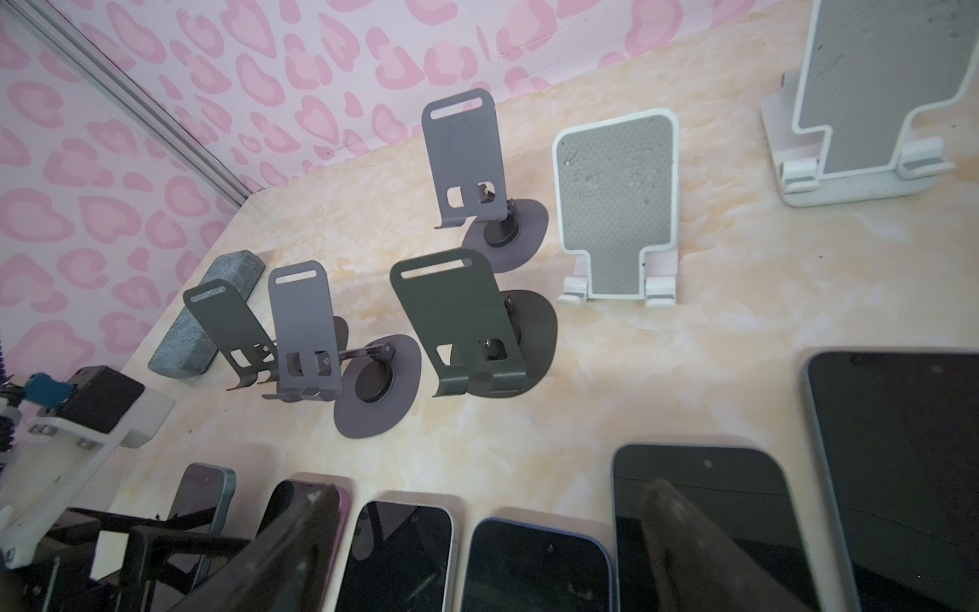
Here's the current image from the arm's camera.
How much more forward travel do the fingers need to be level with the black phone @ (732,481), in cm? That'd be 4.0 centimetres.
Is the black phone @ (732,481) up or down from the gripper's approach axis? It's down in the gripper's frame.
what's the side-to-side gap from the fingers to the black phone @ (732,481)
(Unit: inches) Should be 4.3 inches to the right.
